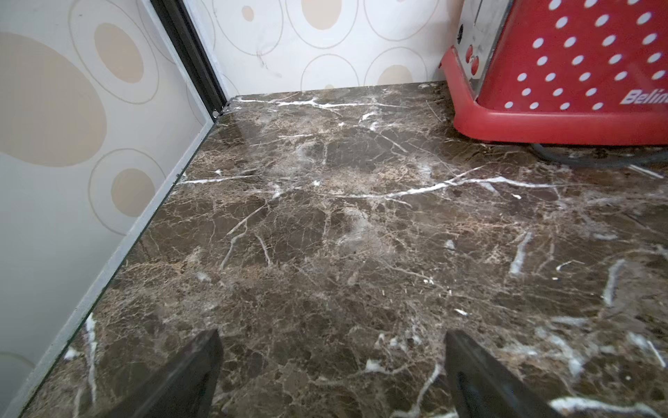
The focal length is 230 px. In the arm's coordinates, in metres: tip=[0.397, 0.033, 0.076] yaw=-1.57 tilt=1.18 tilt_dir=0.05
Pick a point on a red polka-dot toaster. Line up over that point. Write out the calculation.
Red polka-dot toaster: pixel (555, 70)
Spot straight below the gripper: (343, 370)
Offset right in the picture ~ 0.186 m
Offset up in the picture ~ 0.181 m
Picture right, in the arm's axes = (cos(yaw), sin(yaw)) = (cos(-1.57), sin(-1.57)) = (0.001, -1.000)
Picture up, in the arm's axes = (-sin(yaw), cos(yaw)) = (1.000, 0.001)
Move = offset right * picture right + offset up * picture up = 0.186 * (0.001, -1.000) + 0.181 * (1.000, 0.001) = (0.181, -0.186) m
Target = tip + move = (0.397, 0.033) + (0.181, -0.186) = (0.578, -0.153) m
Length of the move = sqrt(0.181**2 + (-0.186)**2) = 0.260 m
Already lined up (within 0.02 m)? 0.260 >= 0.02, so no
